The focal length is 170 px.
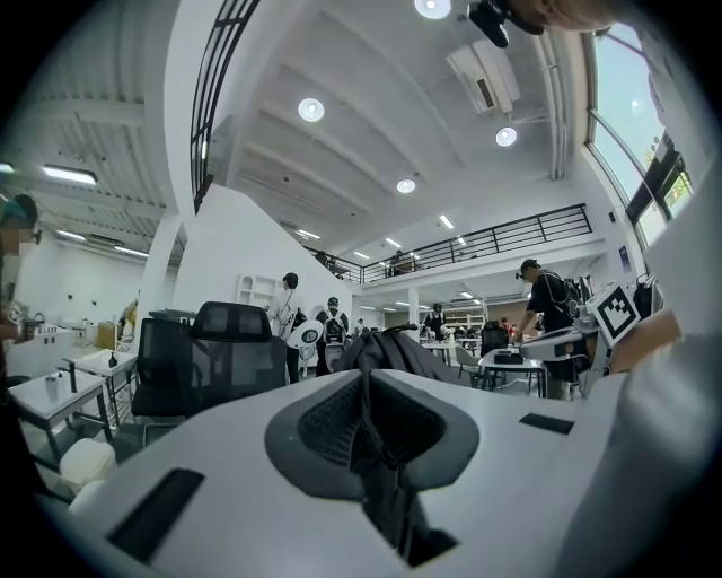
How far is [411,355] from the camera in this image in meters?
0.299

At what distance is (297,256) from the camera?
11.817 ft

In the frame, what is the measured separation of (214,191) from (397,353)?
13.067 feet

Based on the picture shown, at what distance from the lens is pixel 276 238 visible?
3282mm

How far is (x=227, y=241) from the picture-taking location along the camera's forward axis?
2.530 m

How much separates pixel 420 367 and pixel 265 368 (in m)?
0.740

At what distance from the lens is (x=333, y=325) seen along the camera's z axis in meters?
2.426

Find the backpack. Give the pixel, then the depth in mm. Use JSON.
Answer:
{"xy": [389, 344], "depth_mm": 309}

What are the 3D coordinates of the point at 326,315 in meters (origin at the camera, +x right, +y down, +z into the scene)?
(-0.557, 0.431, 2.587)

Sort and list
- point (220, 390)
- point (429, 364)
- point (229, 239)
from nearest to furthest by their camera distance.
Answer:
point (429, 364) → point (220, 390) → point (229, 239)

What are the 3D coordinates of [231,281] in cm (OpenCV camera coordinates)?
(-226.8, -10.7, 253.4)

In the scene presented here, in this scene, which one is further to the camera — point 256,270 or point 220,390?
point 256,270

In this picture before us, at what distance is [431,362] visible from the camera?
1.020 feet

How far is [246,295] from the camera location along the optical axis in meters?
2.665

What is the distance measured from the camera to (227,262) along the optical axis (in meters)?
2.510

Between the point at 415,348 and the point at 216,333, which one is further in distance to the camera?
the point at 216,333

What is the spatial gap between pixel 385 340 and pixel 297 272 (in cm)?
358.7

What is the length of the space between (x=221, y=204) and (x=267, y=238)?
1122 mm
